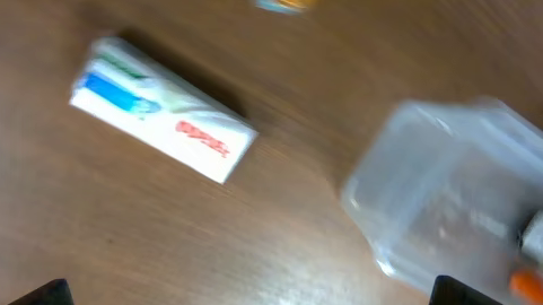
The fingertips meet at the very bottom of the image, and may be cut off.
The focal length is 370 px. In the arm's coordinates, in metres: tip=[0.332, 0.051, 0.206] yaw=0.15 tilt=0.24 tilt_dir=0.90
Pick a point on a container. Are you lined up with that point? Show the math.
Container: at (461, 172)
Where the gripper would land: (209, 140)
Offset right in the picture ≈ 0.246 m
Offset up in the picture ≈ -0.045 m
Picture right, in the arm's axes = (cos(yaw), sin(yaw)) = (cos(0.15), sin(0.15)) = (0.989, 0.149)
Picture up, in the arm's axes = (-sin(yaw), cos(yaw)) = (-0.149, 0.989)
Move = offset right × picture right + offset up × picture up = 0.246 × (0.989, 0.149) + (-0.045) × (-0.149, 0.989) = (0.250, -0.008) m
Target = tip + move = (0.332, 0.051) + (0.250, -0.008) = (0.582, 0.043) m
Distance to move = √(0.250² + (-0.008)²) = 0.250 m
Lined up (within 0.02 m)? 0.250 ≥ 0.02, so no
